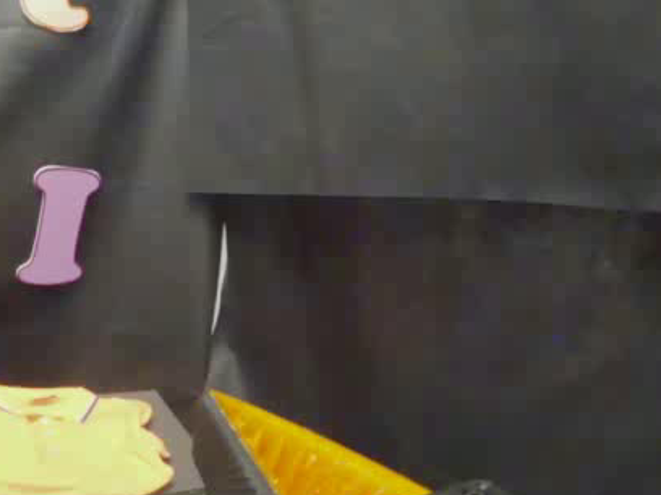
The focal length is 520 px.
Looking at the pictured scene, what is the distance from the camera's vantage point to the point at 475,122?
0.626 m

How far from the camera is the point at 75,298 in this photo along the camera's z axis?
103.3 cm

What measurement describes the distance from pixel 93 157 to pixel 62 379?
58.8cm

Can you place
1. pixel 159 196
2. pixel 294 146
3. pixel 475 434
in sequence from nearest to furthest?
pixel 475 434 → pixel 294 146 → pixel 159 196

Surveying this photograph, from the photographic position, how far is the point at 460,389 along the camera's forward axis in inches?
28.87

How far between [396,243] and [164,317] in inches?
24.26

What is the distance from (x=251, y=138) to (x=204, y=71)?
24.5 cm

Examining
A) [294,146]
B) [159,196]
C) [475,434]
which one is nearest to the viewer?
[475,434]

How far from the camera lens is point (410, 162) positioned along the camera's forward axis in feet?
2.320

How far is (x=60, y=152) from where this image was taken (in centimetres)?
96.0

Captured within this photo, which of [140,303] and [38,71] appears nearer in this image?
[38,71]

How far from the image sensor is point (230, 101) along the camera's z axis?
98.8cm

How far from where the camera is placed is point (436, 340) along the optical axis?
768 millimetres

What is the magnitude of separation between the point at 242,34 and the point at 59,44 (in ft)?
1.341

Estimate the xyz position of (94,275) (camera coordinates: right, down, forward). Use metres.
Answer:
(-0.507, 0.076, 1.051)

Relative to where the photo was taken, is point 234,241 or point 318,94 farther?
point 234,241

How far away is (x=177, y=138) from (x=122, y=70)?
21.5 cm

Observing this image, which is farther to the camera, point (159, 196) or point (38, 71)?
point (159, 196)

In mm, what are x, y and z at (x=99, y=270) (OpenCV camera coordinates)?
(-498, 63, 1056)

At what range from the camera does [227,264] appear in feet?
3.724

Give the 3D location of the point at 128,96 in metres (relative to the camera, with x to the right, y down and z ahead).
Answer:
(-0.431, -0.388, 1.048)

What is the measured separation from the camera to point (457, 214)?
2.409ft

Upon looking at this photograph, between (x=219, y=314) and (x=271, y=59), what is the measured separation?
2.102ft
